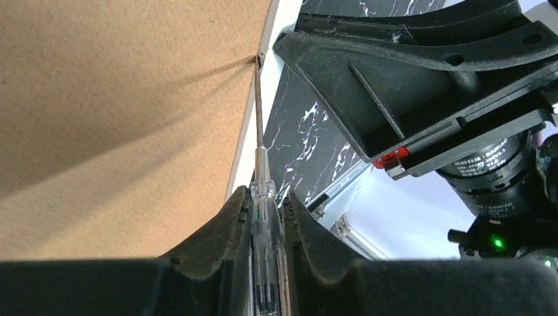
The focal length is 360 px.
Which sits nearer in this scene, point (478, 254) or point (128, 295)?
point (128, 295)

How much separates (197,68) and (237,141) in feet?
0.24

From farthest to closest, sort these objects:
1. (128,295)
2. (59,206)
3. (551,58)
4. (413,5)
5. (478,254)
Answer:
(413,5) > (478,254) > (551,58) > (59,206) > (128,295)

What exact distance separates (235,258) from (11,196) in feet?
0.29

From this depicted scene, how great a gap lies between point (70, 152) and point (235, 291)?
0.09 meters

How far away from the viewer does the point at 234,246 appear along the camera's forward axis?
84 mm

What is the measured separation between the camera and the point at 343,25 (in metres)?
0.18

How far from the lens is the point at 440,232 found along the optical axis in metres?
0.70

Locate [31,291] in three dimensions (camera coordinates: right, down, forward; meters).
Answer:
(-0.022, 0.012, 0.032)

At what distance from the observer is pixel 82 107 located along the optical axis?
0.377 ft

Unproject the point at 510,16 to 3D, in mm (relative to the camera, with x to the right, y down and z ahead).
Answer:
(119, -72, 180)

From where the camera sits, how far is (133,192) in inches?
6.42

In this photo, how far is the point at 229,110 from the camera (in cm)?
18.5

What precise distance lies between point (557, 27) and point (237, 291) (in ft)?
0.68

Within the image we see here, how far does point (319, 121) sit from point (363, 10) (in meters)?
0.11

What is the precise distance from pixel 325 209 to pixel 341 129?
434 mm

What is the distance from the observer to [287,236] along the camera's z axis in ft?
0.30

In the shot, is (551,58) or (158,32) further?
(551,58)

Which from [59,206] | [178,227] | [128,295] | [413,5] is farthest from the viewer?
[413,5]

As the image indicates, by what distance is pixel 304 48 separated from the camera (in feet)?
0.56

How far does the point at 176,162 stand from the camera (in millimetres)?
176

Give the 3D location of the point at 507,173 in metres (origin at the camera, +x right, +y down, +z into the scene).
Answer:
(0.135, 0.009, 0.210)

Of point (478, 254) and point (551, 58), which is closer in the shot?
point (551, 58)
